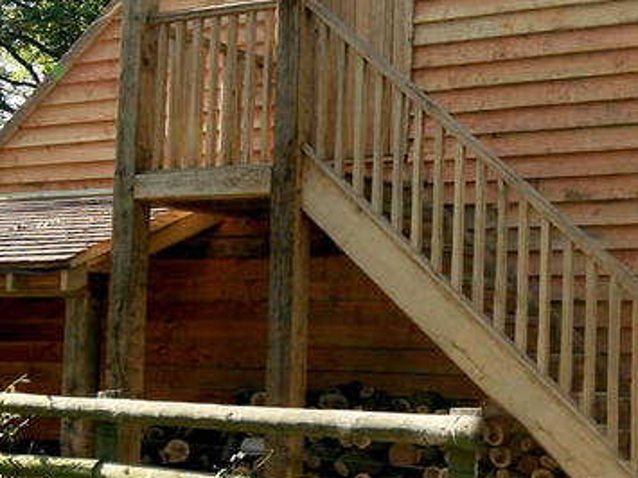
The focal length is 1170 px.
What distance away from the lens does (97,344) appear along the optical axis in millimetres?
10833

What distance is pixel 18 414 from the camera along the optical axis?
6254 mm

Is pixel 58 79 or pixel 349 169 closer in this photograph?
pixel 349 169

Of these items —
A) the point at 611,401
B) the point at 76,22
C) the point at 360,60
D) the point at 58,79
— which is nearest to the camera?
the point at 611,401

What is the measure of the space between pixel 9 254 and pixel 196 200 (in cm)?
175

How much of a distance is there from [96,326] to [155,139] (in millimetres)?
2802

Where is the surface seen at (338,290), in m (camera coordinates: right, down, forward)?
(0.17, 0.42, 9.66)

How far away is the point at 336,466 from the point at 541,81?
10.5ft

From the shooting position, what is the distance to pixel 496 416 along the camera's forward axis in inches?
312

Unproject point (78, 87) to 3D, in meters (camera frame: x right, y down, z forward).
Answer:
(-2.33, -1.48, 11.53)

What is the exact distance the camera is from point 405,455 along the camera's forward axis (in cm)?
813

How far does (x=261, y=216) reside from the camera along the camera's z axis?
9.97 m

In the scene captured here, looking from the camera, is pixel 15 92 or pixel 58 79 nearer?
pixel 58 79

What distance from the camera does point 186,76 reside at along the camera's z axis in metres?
8.47

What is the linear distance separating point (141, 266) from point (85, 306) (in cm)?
76

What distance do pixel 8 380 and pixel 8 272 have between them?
3076 millimetres

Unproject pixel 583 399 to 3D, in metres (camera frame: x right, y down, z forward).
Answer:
(1.43, 0.87, 6.26)

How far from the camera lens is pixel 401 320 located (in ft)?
30.4

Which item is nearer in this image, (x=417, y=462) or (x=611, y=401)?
(x=611, y=401)

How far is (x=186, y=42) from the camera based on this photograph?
838 centimetres

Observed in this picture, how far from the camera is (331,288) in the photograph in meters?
9.69

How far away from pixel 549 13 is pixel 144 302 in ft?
11.9

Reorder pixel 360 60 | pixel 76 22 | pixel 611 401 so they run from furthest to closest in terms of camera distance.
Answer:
pixel 76 22
pixel 360 60
pixel 611 401
